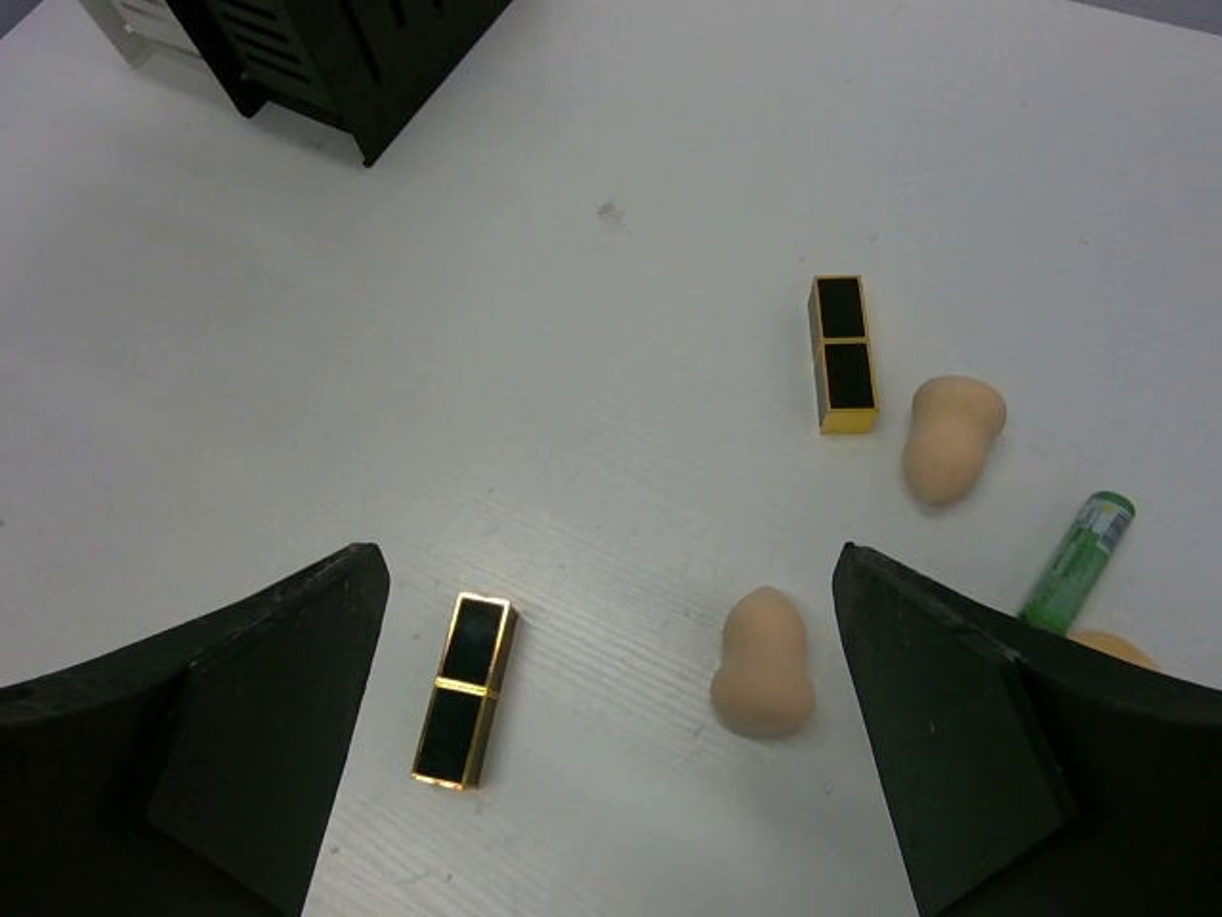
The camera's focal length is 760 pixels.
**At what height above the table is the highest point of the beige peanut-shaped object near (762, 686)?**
33 millimetres.

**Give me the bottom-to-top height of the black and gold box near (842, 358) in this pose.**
21 millimetres.

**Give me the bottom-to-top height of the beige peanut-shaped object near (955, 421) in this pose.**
34 millimetres.

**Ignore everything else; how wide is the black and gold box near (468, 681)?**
26 millimetres.

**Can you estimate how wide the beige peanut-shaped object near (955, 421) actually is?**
33 millimetres.

